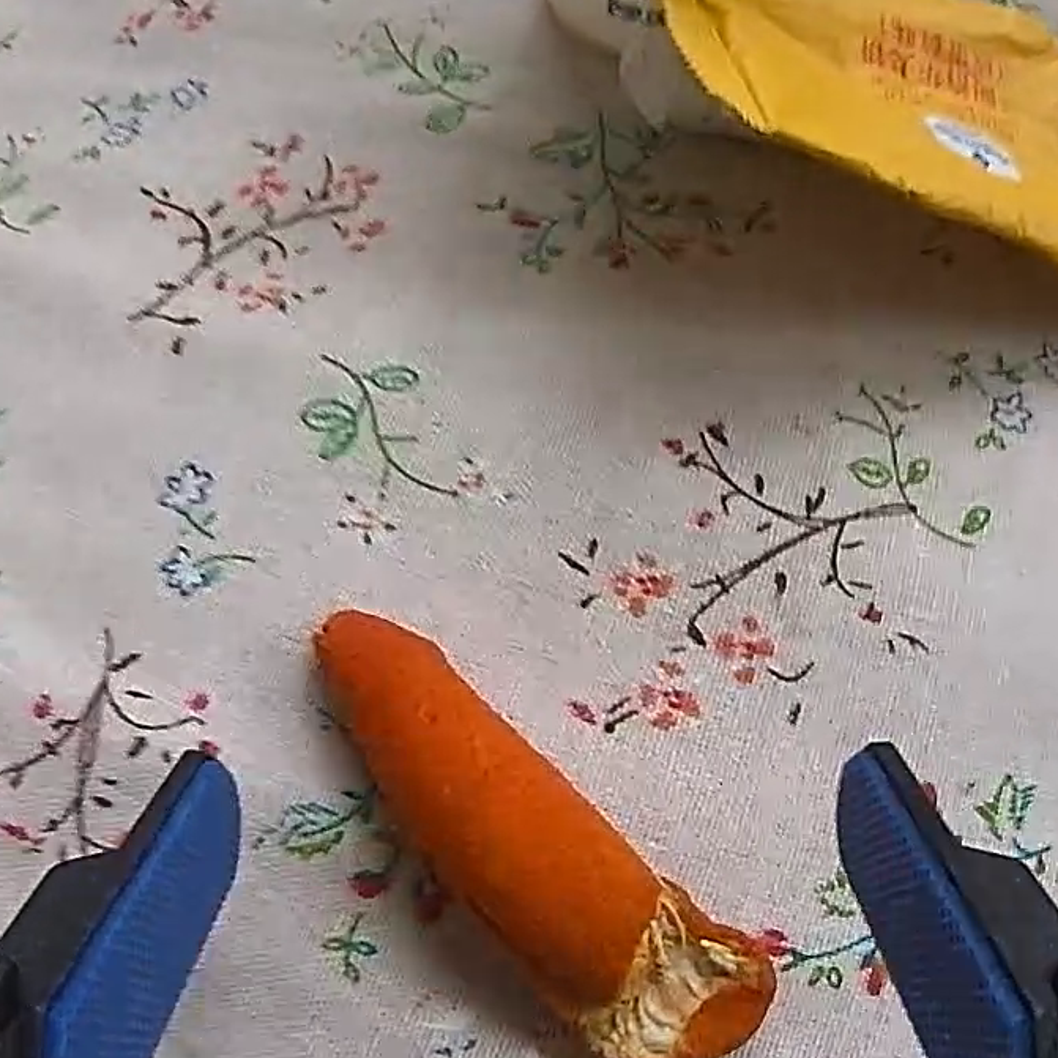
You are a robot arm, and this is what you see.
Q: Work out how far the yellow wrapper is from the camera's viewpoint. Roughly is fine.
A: 17 centimeters
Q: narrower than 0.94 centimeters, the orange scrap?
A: no
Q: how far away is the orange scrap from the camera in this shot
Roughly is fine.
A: 12 centimeters
